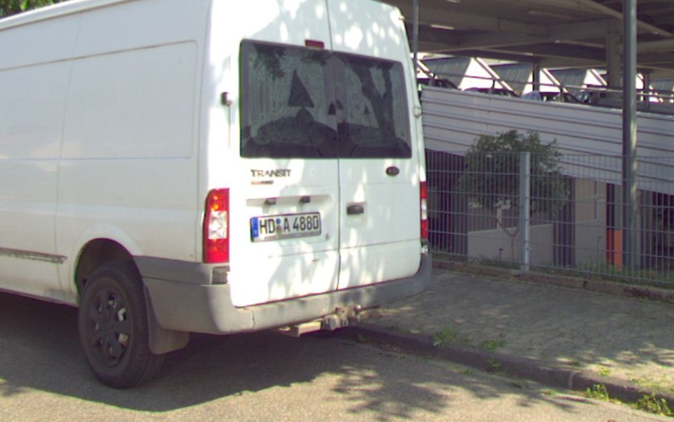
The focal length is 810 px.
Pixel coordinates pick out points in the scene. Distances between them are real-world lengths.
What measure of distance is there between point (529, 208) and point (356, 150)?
309 cm

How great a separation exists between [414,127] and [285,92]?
1.22m

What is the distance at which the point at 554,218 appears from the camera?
7225mm

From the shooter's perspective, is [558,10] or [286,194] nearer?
[286,194]

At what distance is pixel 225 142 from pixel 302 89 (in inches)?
24.2

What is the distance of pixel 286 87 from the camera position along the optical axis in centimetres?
448

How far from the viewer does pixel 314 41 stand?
15.5 feet

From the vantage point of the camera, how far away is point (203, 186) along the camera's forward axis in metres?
4.26

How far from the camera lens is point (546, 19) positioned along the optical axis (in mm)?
20708

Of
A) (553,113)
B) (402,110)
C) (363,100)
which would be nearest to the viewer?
(363,100)

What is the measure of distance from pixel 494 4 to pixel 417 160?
13.9 metres

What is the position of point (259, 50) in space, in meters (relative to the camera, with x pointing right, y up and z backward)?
(-0.42, 0.84, -4.36)

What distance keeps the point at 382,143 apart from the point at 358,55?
552mm

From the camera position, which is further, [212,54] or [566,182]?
[566,182]

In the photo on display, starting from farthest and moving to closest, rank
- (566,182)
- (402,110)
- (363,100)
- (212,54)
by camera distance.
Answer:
(566,182) → (402,110) → (363,100) → (212,54)

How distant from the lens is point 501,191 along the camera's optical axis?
8487 millimetres

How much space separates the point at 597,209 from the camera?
6947 millimetres

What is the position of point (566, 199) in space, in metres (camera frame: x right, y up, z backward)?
(2.37, 0.12, -8.29)

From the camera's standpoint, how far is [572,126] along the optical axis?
12.2 meters

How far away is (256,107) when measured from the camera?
4400 millimetres

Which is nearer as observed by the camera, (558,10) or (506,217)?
(506,217)

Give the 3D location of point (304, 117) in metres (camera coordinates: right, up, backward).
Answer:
(-0.18, 0.52, -4.66)

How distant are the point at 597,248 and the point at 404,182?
1889 centimetres
